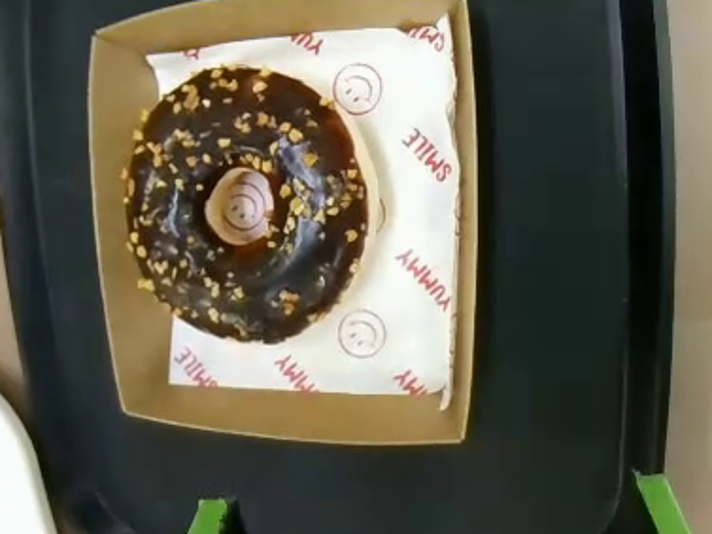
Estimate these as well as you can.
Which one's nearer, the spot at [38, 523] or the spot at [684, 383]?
The spot at [684, 383].
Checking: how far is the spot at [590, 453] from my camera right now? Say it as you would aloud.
Twenty-four centimetres.
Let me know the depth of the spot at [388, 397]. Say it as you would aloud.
Twenty-five centimetres.
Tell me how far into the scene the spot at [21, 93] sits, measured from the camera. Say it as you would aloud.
Twenty-seven centimetres.
